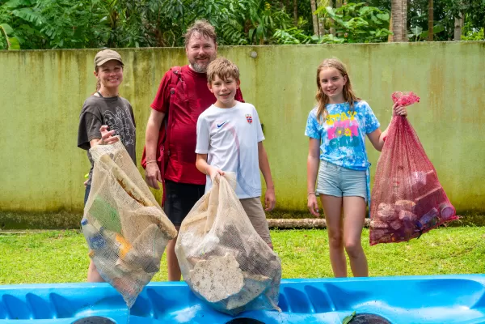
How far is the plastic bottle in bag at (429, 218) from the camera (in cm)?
367.6
